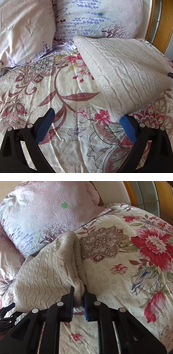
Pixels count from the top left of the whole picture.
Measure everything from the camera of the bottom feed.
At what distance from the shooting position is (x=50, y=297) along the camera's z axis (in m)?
0.12

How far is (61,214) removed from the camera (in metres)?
0.22

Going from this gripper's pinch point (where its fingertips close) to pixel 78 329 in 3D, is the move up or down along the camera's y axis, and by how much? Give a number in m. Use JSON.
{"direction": "down", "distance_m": 0.063}

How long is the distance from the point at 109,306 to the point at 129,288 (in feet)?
0.13

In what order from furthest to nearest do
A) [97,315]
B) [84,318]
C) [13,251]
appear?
[13,251]
[84,318]
[97,315]

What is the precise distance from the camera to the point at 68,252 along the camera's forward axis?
0.15 metres

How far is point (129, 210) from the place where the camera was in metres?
0.24

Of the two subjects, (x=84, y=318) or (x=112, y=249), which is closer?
(x=84, y=318)

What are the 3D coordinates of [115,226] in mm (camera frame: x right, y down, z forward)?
(86, -115, 204)

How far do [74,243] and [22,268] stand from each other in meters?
0.20

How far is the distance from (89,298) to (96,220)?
0.938ft

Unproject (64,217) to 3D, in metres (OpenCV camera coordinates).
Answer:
(-0.070, -0.168, 0.230)

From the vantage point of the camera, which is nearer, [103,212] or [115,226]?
[115,226]

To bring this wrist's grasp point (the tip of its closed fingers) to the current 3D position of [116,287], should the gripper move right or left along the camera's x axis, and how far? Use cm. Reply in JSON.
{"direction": "right", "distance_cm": 5.8}

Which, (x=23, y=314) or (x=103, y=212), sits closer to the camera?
(x=23, y=314)

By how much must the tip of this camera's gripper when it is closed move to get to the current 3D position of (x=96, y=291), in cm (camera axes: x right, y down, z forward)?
(2.8, 0.4, 0.1)

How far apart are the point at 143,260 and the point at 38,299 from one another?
0.671ft

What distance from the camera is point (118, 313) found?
0.06 meters

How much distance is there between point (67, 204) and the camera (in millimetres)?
199

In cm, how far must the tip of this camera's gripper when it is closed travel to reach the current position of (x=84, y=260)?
7.5

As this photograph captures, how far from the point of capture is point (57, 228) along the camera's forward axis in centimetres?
25.8

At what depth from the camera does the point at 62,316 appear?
65mm

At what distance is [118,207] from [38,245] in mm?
398

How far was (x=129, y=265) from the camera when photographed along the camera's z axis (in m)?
0.13

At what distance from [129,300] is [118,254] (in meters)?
0.09

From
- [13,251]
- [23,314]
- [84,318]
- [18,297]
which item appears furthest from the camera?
[13,251]

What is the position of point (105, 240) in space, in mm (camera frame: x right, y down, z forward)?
(47, -67, 193)
